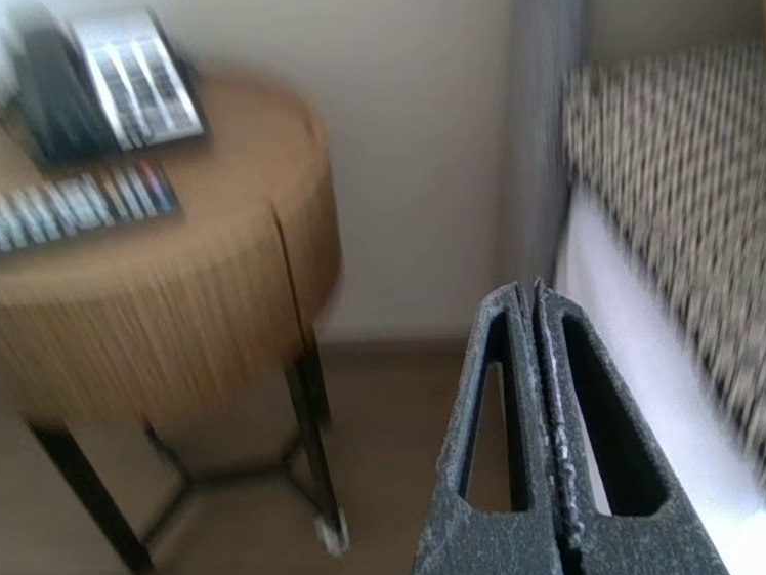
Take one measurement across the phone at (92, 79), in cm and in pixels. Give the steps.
Real span ≈ 14.3 cm
Opposite edges: (17, 95), (180, 61)
Span in pixels = sqrt((180 - 17)^2 + (95 - 61)^2) = 167 px
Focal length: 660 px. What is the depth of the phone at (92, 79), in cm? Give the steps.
Depth = focal length * real span / span in pixels = 660 * 14.3 / 167 = 56.5 cm
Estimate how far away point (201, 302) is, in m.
0.510
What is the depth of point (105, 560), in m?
0.915
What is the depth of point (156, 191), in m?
0.542
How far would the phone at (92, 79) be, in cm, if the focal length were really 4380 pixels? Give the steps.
Depth = focal length * real span / span in pixels = 4380 * 14.3 / 167 = 375.1 cm
